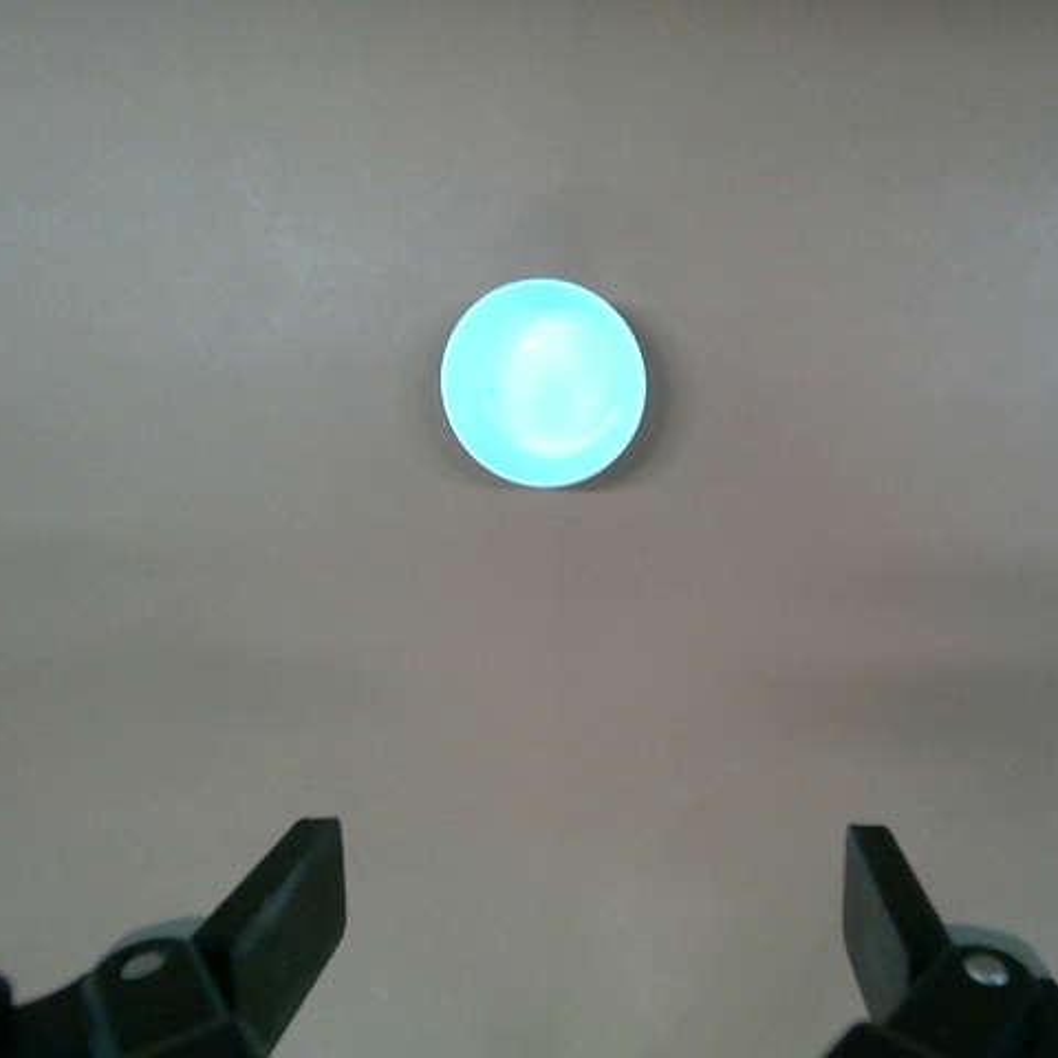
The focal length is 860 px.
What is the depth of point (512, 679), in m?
0.58
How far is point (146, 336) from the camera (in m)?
0.54
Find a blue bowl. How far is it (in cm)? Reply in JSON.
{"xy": [543, 362], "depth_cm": 52.9}
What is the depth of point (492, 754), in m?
0.59
